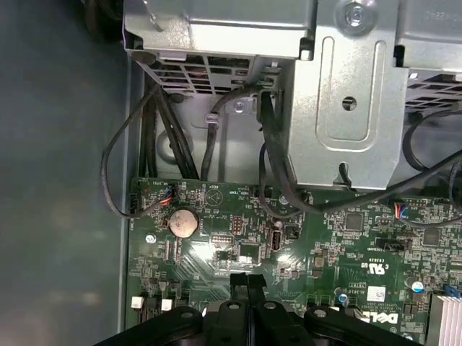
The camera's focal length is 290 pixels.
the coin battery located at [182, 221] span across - 0.9in
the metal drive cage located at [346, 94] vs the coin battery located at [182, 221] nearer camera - the metal drive cage
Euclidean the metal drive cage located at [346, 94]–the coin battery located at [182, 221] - 5.3in
